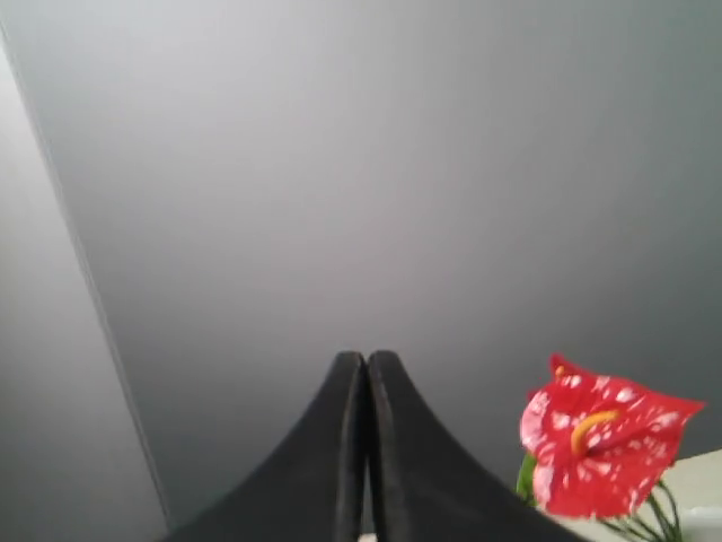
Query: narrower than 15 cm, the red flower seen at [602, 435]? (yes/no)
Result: Yes
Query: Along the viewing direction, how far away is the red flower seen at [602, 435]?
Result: It's about 35.7 cm away.
